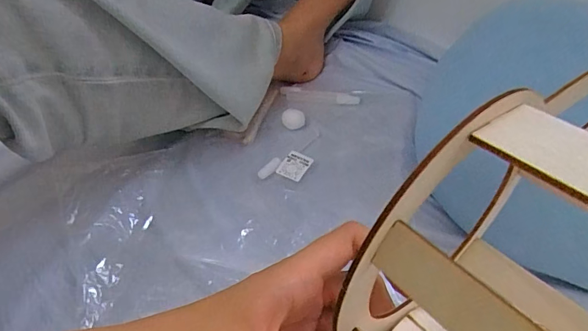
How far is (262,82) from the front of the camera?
49.9 centimetres

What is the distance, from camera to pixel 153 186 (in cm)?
46.0

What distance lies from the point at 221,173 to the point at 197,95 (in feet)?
0.308

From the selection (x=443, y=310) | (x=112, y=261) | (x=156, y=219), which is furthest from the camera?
(x=156, y=219)

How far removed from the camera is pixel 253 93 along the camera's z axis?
1.624 ft

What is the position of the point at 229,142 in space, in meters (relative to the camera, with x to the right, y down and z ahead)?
(-0.080, -0.028, 0.509)

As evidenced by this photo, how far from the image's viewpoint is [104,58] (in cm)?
36.2

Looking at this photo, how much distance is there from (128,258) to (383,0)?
48.5cm

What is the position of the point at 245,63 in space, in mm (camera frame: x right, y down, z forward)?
(-55, -117, 471)

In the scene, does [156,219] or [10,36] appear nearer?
[10,36]

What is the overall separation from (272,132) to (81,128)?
220 mm

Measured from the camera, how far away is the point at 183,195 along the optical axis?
18.10 inches

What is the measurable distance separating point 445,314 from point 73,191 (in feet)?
1.428

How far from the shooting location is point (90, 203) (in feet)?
1.412

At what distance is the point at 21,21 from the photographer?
0.298 meters

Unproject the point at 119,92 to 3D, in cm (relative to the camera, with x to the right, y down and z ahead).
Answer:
(-16.6, -7.0, 38.9)

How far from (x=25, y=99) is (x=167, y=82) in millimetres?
138

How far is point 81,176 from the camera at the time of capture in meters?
0.454

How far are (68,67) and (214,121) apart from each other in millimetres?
187

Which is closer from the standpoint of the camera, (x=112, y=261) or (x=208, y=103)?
(x=112, y=261)

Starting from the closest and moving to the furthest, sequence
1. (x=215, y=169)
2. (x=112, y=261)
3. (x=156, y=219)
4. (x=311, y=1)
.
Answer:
(x=112, y=261) → (x=156, y=219) → (x=215, y=169) → (x=311, y=1)

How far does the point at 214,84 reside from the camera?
0.456m

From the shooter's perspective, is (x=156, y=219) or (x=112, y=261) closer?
(x=112, y=261)
